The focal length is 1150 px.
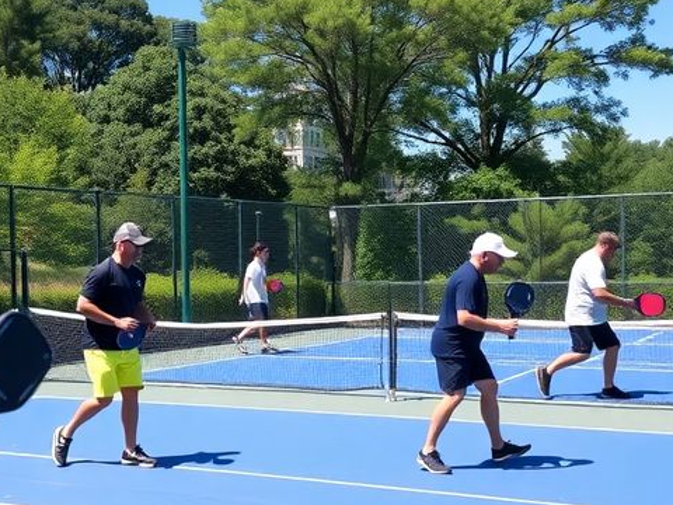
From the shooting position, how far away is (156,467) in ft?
30.6

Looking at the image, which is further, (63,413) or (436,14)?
(436,14)

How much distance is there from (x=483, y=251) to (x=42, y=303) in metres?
11.9

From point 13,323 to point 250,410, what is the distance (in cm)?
1050

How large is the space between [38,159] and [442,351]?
2891 cm

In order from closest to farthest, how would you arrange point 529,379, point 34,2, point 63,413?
1. point 63,413
2. point 529,379
3. point 34,2

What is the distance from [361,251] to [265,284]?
8.70 metres

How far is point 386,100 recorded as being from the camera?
36.3 m

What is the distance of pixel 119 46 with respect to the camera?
2823 inches

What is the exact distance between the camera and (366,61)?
34.8 metres

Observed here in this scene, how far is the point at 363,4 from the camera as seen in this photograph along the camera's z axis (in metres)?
34.3

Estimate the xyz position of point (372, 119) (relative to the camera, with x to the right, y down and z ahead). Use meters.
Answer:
(1.08, -4.14, 36.49)

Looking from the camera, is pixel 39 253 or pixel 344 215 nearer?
pixel 39 253

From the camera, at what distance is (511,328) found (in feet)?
29.5

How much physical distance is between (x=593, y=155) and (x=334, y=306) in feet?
47.9

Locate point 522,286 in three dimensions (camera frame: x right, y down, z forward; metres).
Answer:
(1.73, 0.33, 11.13)

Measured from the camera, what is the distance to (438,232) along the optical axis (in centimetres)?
2678

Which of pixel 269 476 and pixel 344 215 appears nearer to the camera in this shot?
pixel 269 476

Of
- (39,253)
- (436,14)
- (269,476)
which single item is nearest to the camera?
(269,476)

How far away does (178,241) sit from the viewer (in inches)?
845

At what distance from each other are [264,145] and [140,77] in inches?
225

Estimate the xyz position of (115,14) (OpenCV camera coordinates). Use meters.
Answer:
(-13.93, -15.07, 71.85)

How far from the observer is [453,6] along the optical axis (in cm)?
3395
